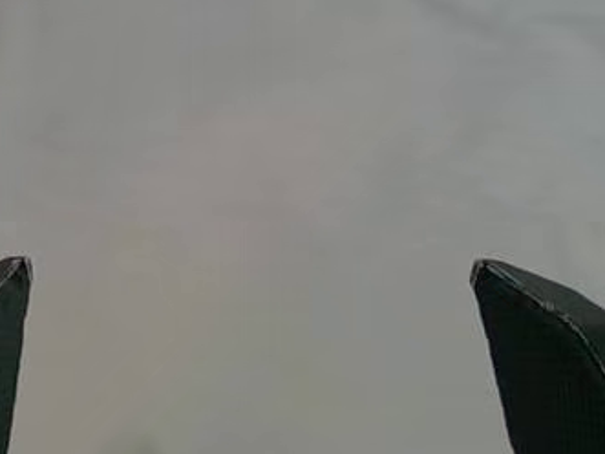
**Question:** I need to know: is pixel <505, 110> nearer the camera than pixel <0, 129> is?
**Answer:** No

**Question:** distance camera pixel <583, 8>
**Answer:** 40.8 cm

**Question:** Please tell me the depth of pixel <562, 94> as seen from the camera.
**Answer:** 36.4 cm

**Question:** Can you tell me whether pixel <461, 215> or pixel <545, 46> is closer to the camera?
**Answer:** Pixel <461, 215>

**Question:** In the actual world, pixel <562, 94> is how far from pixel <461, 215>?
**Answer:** 9.7 cm

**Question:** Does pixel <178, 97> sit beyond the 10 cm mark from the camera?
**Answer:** Yes

